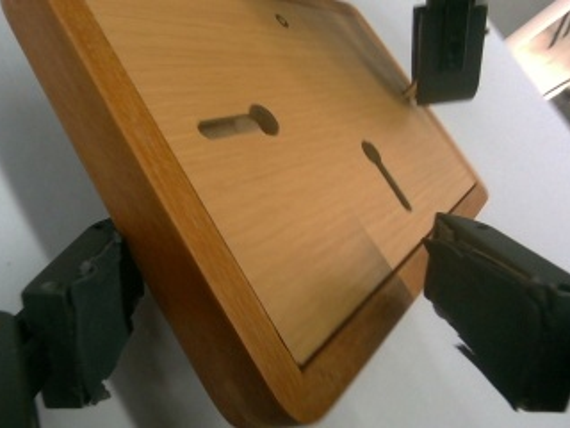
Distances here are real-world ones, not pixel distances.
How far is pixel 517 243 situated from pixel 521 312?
0.018 meters

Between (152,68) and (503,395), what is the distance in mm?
91

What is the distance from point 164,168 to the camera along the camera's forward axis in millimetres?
67

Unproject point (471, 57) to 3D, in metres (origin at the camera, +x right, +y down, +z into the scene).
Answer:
(0.074, -0.063, 0.161)

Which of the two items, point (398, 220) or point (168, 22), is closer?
point (168, 22)

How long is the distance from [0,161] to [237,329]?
85 millimetres

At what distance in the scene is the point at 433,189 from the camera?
0.153m

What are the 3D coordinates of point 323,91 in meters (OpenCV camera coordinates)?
(0.013, -0.042, 0.135)

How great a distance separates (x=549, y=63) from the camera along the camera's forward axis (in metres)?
3.161

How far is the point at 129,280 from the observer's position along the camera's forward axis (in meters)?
0.074

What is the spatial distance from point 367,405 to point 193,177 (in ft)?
0.343

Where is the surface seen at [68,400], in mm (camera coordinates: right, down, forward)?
(-35, 30, 59)

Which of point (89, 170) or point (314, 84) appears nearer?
point (89, 170)

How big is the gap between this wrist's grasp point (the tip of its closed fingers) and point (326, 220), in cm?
2.1

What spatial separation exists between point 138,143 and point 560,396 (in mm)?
84

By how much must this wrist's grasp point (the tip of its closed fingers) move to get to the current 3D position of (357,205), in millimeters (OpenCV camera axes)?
(22, -9, 4)

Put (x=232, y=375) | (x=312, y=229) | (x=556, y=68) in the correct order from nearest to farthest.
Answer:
(x=232, y=375)
(x=312, y=229)
(x=556, y=68)

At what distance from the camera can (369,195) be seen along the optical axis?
0.124 meters

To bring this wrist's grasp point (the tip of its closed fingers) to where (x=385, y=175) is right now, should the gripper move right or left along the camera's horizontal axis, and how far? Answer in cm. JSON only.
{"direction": "right", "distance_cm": 3.4}

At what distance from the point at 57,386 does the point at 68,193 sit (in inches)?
2.50

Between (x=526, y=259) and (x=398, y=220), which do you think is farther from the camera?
(x=398, y=220)

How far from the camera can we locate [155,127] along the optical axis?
0.229 ft

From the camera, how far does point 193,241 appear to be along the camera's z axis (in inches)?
2.52

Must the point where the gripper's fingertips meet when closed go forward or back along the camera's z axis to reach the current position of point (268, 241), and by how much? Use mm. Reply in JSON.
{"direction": "back", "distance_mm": 37}

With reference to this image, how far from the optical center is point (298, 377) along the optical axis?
0.218 ft

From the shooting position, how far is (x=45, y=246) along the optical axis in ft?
0.317

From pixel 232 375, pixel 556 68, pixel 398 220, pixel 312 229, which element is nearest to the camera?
pixel 232 375
